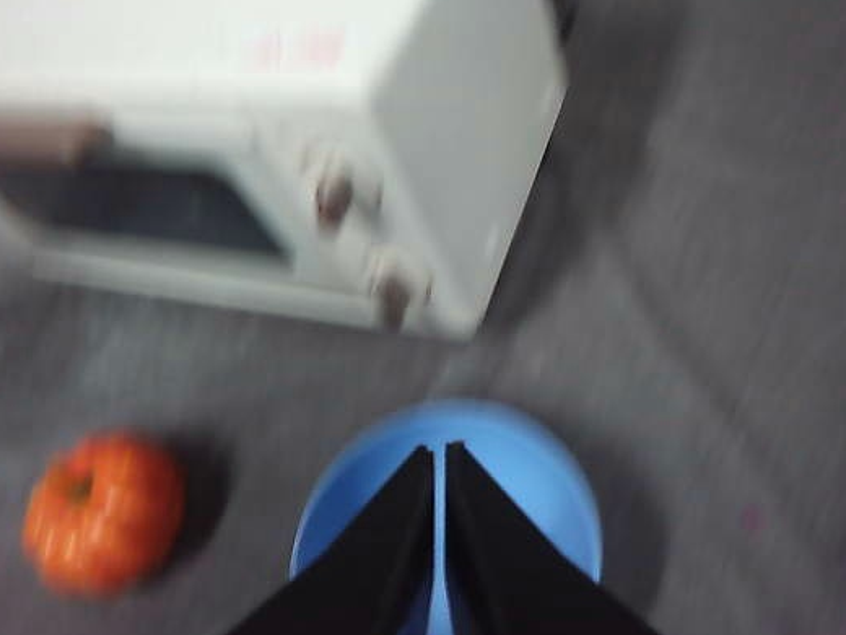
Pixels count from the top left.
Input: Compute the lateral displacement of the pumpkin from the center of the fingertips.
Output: 16.5cm to the left
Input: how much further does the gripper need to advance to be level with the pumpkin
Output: 20.1cm
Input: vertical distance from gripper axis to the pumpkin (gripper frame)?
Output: 16.0cm down
